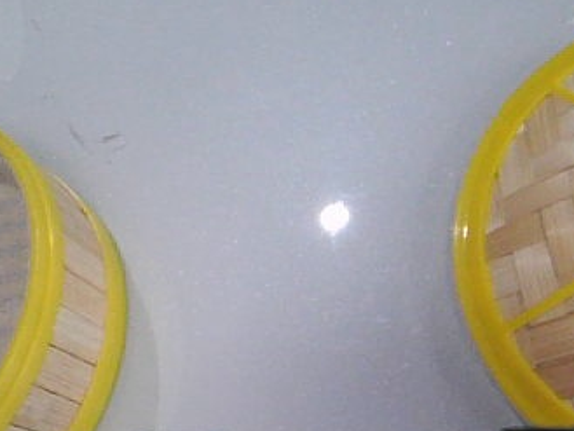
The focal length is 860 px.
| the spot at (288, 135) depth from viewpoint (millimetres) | 447 |
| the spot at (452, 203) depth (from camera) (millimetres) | 399 |
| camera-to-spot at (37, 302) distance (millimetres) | 366 |
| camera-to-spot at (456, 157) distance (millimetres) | 409 |
